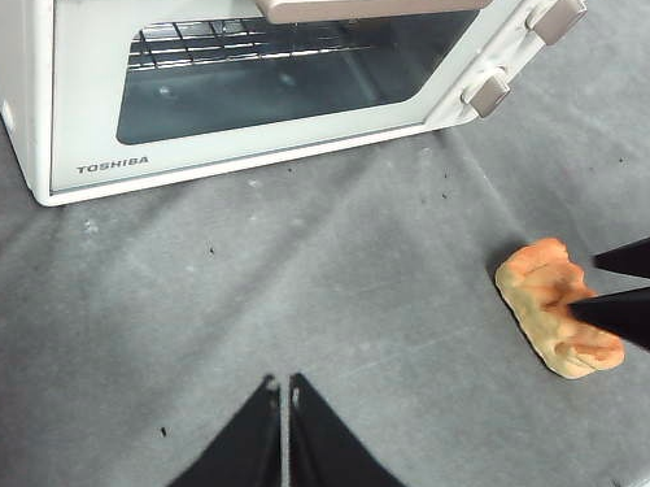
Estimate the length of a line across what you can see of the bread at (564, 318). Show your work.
Real size ≈ 10.2 cm
Edge pixels: (521, 248), (595, 370)
Size in the image = sqrt((595 - 521)^2 + (370 - 248)^2) = 143 px
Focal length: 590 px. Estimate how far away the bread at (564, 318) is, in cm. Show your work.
Depth = focal length * real size / size in the image = 590 * 10.2 / 143 = 42.1 cm
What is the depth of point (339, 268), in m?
0.425
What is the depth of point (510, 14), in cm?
38.3
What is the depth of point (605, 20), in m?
0.756
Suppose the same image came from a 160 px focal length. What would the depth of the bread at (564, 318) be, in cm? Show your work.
Depth = focal length * real size / size in the image = 160 * 10.2 / 143 = 11.4 cm
